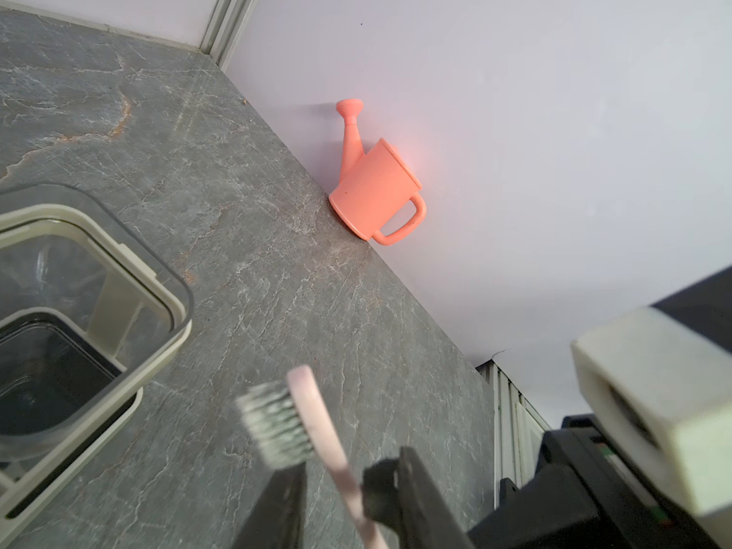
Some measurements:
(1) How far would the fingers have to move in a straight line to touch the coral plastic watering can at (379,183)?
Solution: 429 millimetres
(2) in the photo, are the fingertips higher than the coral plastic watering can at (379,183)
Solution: no
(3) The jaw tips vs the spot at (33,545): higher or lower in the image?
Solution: higher
